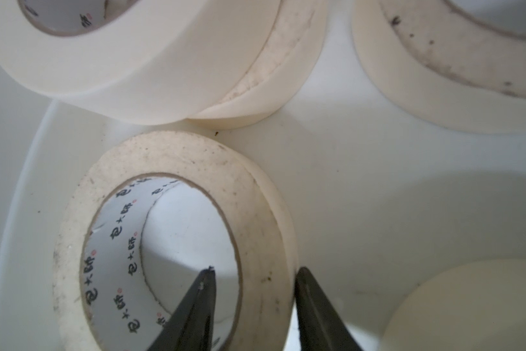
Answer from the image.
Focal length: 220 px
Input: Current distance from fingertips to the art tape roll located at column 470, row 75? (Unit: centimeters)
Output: Around 10.5 centimeters
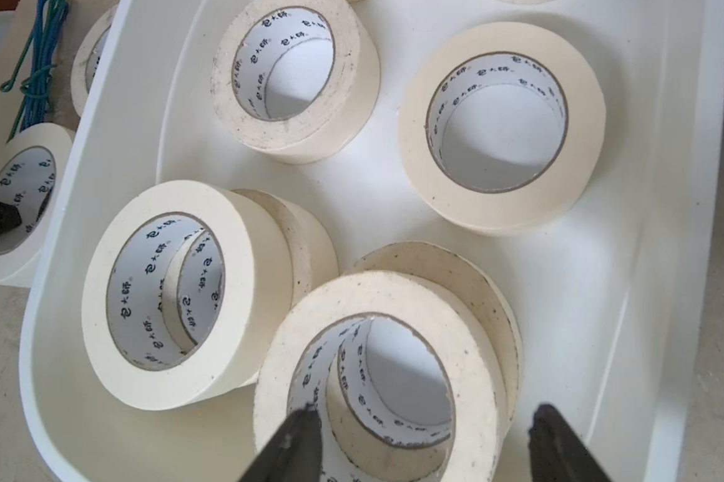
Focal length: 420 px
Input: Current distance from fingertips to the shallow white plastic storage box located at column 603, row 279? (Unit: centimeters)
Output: Around 17.3 centimeters
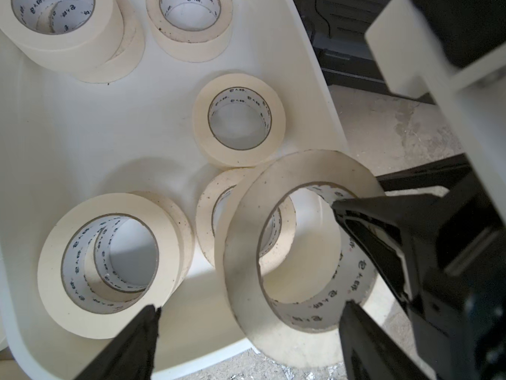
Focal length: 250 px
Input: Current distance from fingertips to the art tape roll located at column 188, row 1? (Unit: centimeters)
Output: Around 42.0 centimeters
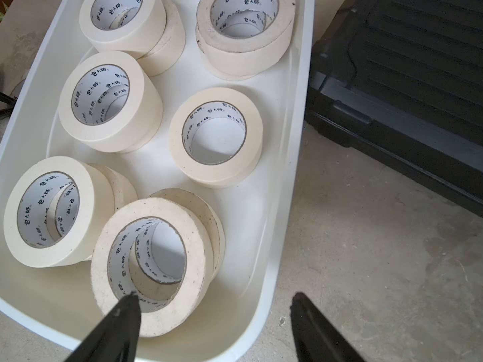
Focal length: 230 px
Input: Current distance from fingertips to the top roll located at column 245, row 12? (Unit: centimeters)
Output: Around 34.6 centimeters
